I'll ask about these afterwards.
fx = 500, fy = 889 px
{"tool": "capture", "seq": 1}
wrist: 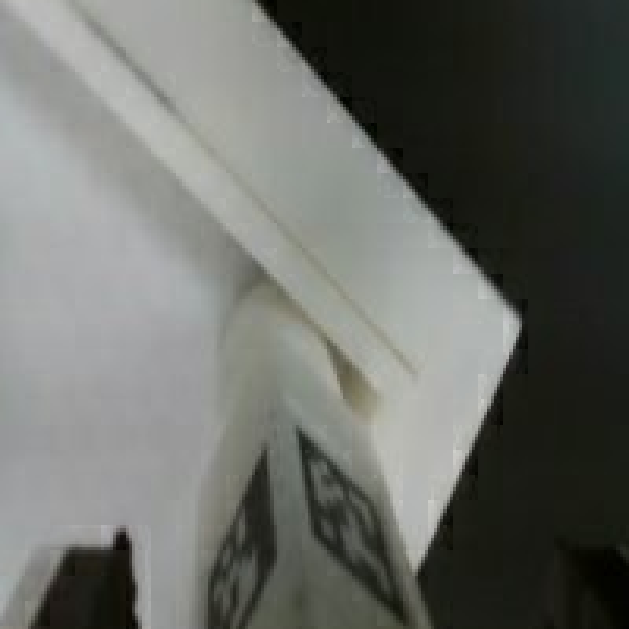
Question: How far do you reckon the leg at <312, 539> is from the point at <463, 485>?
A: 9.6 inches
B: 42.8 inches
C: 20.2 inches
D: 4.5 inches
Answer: D

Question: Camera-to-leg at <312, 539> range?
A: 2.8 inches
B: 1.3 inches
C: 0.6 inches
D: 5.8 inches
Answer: A

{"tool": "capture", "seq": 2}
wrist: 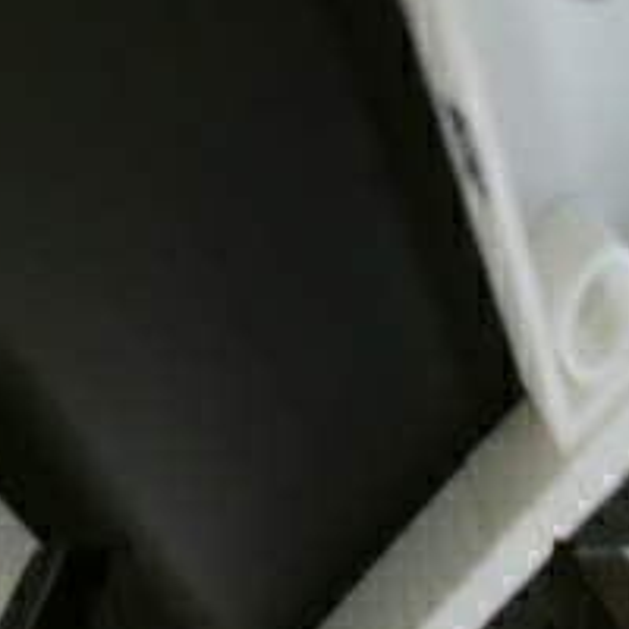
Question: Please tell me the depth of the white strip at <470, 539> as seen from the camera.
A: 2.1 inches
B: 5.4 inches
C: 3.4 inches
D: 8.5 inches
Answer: D

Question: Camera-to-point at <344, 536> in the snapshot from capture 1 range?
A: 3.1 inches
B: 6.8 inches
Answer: A

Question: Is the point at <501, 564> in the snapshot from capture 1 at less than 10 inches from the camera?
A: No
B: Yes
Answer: B

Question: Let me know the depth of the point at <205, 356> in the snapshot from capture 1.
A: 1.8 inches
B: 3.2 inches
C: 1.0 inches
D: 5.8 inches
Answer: D

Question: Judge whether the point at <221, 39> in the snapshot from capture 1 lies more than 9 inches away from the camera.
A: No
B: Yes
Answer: A

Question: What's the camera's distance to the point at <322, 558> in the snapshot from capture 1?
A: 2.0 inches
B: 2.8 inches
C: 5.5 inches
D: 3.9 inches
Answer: B

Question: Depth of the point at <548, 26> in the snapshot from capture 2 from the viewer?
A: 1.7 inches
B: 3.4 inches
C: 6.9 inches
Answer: C

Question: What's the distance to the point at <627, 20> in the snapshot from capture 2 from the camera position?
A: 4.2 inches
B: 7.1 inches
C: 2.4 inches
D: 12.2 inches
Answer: B

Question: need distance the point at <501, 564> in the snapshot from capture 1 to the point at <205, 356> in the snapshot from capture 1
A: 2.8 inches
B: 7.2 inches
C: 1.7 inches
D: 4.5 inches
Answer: D

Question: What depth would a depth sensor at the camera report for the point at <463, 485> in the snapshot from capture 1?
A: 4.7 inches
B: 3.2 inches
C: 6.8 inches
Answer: C

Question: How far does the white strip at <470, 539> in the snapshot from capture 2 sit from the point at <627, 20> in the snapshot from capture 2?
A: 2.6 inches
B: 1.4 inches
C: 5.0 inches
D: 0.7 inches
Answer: C

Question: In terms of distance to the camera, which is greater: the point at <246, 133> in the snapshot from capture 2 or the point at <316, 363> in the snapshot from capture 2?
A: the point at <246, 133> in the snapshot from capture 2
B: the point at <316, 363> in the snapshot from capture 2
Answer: B

